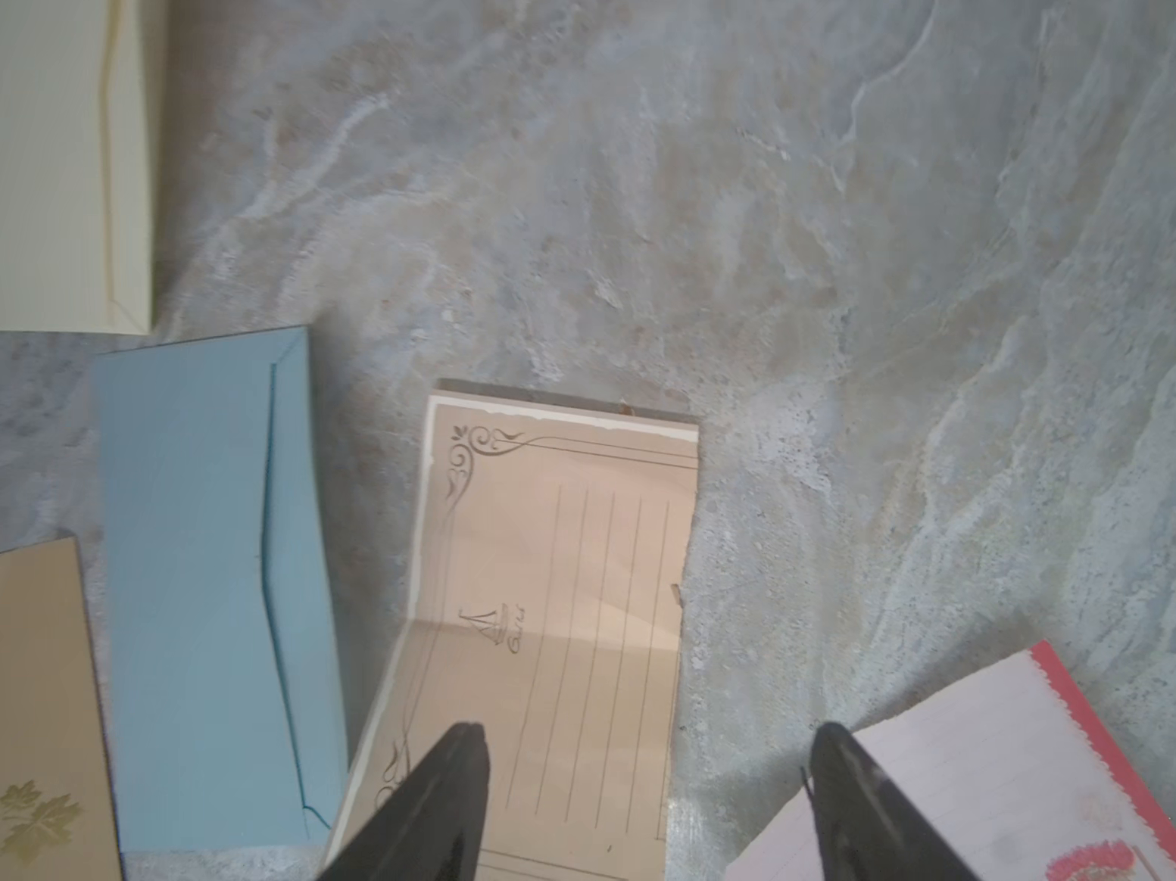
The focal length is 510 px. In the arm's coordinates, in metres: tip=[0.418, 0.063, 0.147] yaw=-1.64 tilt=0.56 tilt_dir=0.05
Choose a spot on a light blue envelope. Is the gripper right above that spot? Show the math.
Light blue envelope: at (228, 743)
Going straight down, the gripper lands at: (668, 608)
Gap right in the picture ≈ -0.204 m
Gap up in the picture ≈ -0.061 m
Picture right, in the arm's axes = (cos(yaw), sin(yaw)) = (cos(-1.64), sin(-1.64)) = (-0.069, -0.998)
Picture up, in the arm's axes = (-sin(yaw), cos(yaw)) = (0.998, -0.069)
Move = gap right × picture right + gap up × picture up = -0.204 × (-0.069, -0.998) + (-0.061) × (0.998, -0.069) = (-0.047, 0.208) m
Goal = tip + move = (0.418, 0.063) + (-0.047, 0.208) = (0.371, 0.271) m
Distance to move = √((-0.047)² + 0.208²) = 0.213 m
Lined up (within 0.02 m)? 0.213 ≥ 0.02, so no
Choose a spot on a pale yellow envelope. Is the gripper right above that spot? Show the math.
Pale yellow envelope: at (51, 816)
Going straight down, the gripper lands at: (668, 608)
Gap right in the picture ≈ -0.294 m
Gap up in the picture ≈ -0.096 m
Picture right, in the arm's axes = (cos(yaw), sin(yaw)) = (cos(-1.64), sin(-1.64)) = (-0.069, -0.998)
Picture up, in the arm's axes = (-sin(yaw), cos(yaw)) = (0.998, -0.069)
Move = gap right × picture right + gap up × picture up = -0.294 × (-0.069, -0.998) + (-0.096) × (0.998, -0.069) = (-0.076, 0.300) m
Goal = tip + move = (0.418, 0.063) + (-0.076, 0.300) = (0.342, 0.363) m
Distance to move = √((-0.076)² + 0.300²) = 0.309 m
Lined up (within 0.02 m)? 0.309 ≥ 0.02, so no
